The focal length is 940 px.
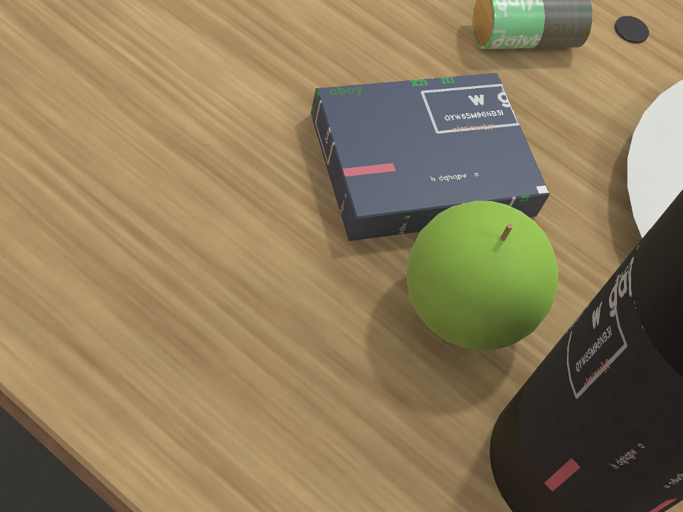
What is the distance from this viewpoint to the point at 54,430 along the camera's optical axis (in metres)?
0.392

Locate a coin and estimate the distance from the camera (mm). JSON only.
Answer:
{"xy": [632, 29], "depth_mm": 579}

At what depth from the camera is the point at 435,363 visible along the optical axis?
0.438m

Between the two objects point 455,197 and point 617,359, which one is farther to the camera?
point 455,197

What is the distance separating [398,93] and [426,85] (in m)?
0.017

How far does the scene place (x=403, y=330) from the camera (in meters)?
0.444

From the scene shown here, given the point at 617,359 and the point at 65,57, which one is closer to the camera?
the point at 617,359

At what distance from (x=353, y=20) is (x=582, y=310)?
0.215 metres

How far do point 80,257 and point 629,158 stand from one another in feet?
0.948

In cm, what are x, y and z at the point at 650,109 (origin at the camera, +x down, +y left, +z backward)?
(-8.2, -17.3, -52.4)

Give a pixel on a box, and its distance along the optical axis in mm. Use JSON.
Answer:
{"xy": [422, 151], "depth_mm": 475}

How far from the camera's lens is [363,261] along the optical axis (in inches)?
18.14

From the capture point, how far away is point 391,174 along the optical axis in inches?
18.27

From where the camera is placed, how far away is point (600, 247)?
19.27 inches

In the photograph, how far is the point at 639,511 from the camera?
14.03 inches

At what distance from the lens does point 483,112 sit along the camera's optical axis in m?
0.496

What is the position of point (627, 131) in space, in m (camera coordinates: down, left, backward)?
(-0.071, -0.164, -0.536)

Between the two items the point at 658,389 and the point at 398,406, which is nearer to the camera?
the point at 658,389

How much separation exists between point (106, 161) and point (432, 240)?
0.171 meters
